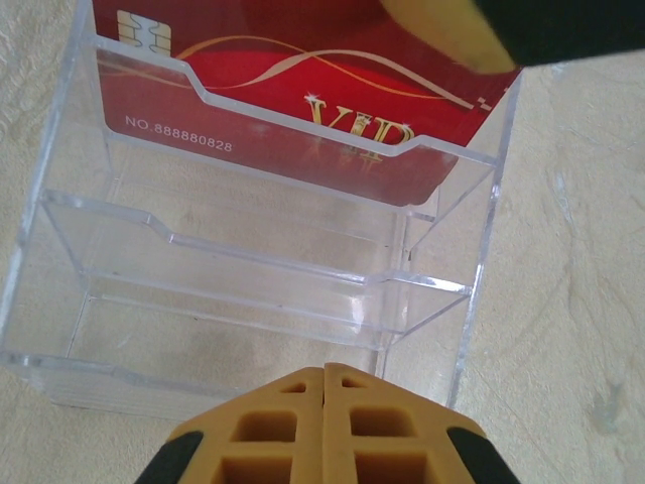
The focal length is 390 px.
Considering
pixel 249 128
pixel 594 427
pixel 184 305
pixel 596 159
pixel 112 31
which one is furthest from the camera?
pixel 596 159

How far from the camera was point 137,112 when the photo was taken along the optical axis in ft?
0.349

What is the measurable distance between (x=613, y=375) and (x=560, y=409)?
0.103 ft

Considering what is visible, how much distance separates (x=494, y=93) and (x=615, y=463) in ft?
0.536

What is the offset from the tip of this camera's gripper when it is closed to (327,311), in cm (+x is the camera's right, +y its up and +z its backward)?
(0.2, 0.9, -4.6)

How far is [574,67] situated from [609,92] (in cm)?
2.2

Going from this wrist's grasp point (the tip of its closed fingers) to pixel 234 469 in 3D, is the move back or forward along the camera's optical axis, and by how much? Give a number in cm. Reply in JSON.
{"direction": "back", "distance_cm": 3.4}

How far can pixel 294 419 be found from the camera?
0.230ft

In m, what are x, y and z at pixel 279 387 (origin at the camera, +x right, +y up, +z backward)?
(-0.008, -0.030, -0.080)

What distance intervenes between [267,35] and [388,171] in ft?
0.175

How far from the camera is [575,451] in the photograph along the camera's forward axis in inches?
6.10

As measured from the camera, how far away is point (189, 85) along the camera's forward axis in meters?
0.096

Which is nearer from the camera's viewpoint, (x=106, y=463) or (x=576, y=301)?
(x=106, y=463)

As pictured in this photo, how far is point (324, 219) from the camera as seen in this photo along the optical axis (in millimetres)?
146

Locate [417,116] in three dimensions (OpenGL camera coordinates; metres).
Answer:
(0.024, 0.030, -0.096)

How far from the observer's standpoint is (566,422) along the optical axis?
6.15 inches

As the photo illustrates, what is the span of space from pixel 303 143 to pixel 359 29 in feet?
0.126

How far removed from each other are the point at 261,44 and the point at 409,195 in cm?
6.8

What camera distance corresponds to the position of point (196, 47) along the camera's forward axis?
8.7 centimetres

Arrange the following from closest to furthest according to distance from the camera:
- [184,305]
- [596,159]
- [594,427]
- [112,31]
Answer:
[112,31] → [184,305] → [594,427] → [596,159]

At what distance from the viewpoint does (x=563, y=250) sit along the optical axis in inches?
6.73

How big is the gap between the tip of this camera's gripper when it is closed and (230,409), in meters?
0.028

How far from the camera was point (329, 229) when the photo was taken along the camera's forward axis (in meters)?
0.146

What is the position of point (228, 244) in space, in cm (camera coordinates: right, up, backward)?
(-3.1, -0.2, -13.5)

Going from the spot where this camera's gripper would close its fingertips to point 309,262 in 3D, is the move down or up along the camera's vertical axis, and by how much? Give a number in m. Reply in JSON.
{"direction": "up", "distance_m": 0.026}

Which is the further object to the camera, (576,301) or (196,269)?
(576,301)

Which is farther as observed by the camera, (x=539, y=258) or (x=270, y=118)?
(x=539, y=258)
